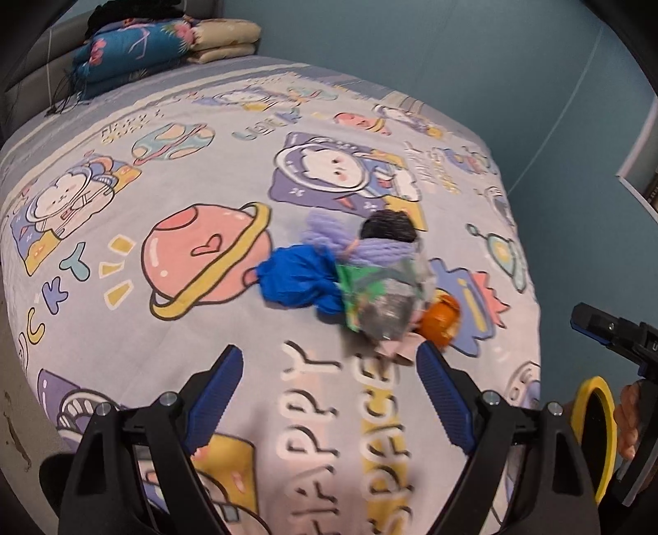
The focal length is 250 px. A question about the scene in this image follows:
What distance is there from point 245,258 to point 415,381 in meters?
0.216

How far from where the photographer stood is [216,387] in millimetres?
84

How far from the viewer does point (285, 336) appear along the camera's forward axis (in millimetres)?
217

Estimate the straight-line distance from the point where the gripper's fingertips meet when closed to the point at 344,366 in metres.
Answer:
0.095

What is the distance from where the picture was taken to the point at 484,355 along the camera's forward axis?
0.261m

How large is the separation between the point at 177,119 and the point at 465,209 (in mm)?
676

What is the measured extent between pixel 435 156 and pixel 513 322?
48.1cm

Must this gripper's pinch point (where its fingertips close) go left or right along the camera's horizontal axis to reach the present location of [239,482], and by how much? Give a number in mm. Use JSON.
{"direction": "left", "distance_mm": 67}

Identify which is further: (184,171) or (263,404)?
(184,171)

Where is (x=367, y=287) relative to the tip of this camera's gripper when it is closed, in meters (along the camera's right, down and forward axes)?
(0.030, -0.029, 0.066)

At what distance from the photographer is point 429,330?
0.237m

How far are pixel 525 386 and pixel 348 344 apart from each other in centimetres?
26.1

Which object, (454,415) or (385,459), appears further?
(385,459)

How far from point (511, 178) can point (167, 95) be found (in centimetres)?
188.5

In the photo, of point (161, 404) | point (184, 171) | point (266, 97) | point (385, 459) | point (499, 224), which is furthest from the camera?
point (266, 97)

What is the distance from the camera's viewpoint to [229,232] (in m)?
0.275

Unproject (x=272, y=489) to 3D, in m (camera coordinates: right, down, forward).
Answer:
(-0.042, 0.156, 0.137)

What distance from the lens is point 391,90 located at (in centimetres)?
116.6

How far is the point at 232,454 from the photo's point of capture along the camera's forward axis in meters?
0.147

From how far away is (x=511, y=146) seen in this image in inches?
44.05

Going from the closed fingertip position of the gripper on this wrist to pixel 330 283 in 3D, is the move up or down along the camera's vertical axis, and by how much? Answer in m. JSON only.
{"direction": "up", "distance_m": 0.031}

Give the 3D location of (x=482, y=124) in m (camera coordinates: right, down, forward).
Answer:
(0.946, -0.958, 1.131)

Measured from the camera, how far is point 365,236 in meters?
0.292

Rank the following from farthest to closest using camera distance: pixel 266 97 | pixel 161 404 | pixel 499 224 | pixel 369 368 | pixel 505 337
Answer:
pixel 266 97
pixel 499 224
pixel 505 337
pixel 369 368
pixel 161 404

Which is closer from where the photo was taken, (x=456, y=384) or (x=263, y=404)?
(x=456, y=384)

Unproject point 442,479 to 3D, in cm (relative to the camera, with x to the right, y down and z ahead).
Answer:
(10.6, 18.7, 16.4)

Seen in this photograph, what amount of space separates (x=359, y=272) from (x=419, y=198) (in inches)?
11.33
